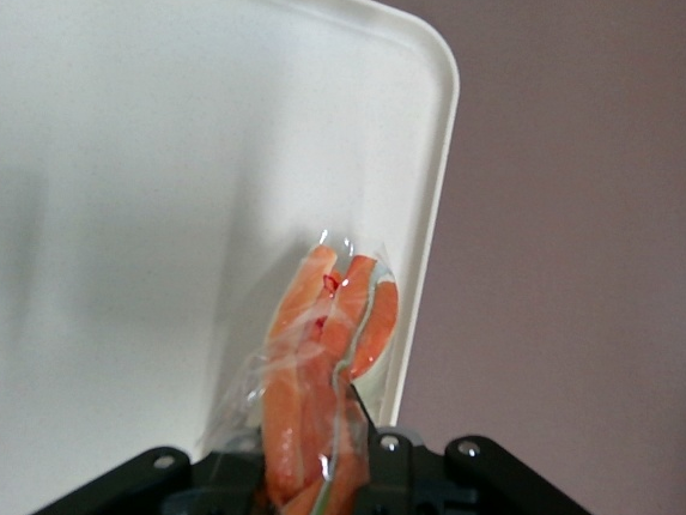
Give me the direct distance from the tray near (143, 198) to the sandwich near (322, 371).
It comes to 12.2 cm.
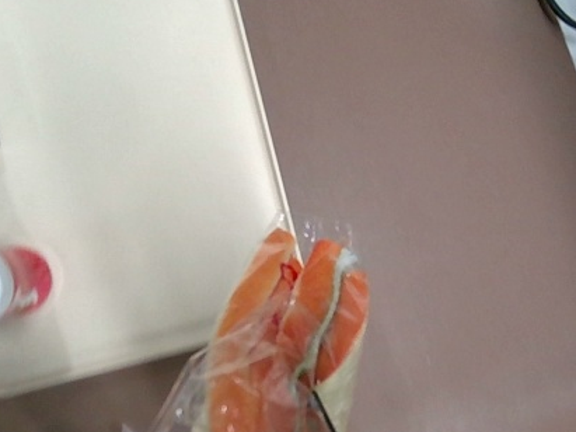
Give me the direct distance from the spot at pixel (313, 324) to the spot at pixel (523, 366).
It comes to 34.7 cm.
